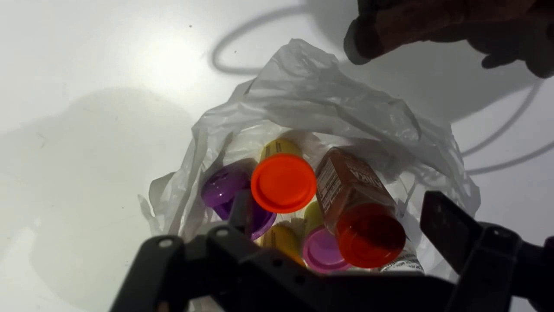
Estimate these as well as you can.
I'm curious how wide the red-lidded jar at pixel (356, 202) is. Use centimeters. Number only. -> 5.1
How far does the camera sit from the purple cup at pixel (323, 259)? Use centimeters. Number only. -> 27.9
